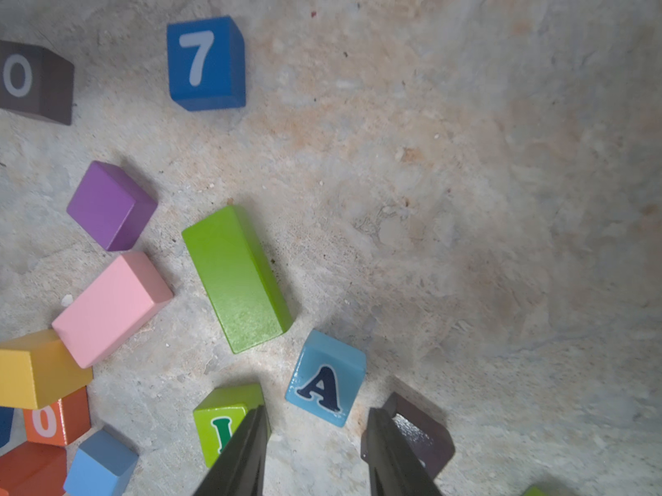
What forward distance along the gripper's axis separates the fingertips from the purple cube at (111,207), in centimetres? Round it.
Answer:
7 centimetres
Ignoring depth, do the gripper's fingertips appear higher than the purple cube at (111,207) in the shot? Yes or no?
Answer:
No
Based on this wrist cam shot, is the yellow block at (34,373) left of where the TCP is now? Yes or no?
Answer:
Yes
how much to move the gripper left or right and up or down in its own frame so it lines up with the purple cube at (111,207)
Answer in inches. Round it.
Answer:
4 inches left; 2 inches up
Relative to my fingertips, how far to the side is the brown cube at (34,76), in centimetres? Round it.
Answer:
14 centimetres left
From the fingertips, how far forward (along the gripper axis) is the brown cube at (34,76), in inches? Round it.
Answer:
4 inches
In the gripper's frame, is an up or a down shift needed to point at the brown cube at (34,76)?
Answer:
Up
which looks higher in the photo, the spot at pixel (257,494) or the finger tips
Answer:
The finger tips
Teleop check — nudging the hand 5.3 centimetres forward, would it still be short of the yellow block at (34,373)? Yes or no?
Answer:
No
